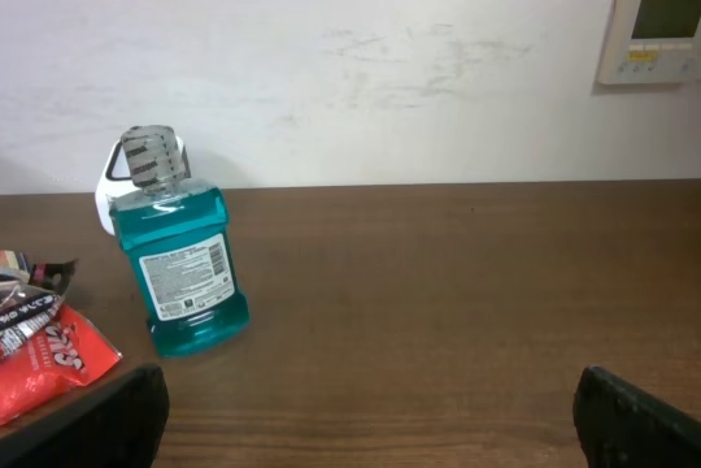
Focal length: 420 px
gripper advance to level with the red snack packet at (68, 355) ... 6.5 inches.
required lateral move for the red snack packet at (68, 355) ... Left.
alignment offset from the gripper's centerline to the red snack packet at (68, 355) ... Left by 8.6 inches and down by 5.3 inches.
